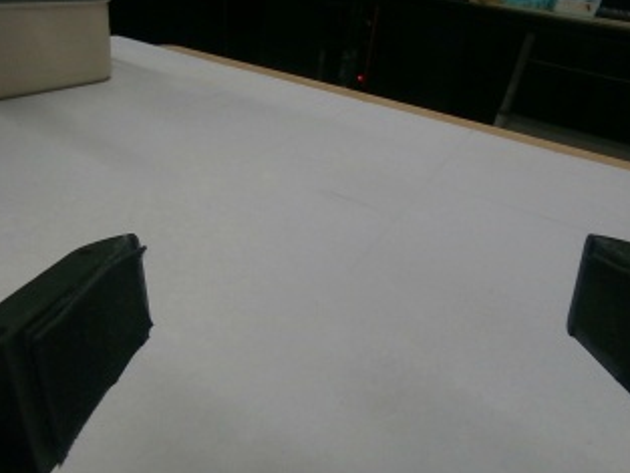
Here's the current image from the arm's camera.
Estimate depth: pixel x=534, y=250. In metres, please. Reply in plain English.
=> The camera sees pixel x=534, y=250 at a depth of 0.270 m.
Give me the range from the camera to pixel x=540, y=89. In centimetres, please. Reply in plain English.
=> The camera is separated from pixel x=540, y=89 by 145.2 cm.
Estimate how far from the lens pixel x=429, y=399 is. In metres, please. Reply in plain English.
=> In camera coordinates, pixel x=429, y=399 has a depth of 0.171 m.
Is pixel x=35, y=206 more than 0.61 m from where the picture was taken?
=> no
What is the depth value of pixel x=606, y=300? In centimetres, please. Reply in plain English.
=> Seen from the camera, pixel x=606, y=300 lies at a depth of 8.2 cm.
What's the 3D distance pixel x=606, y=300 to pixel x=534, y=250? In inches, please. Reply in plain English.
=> The 3D distance between pixel x=606, y=300 and pixel x=534, y=250 comes to 8.1 in.
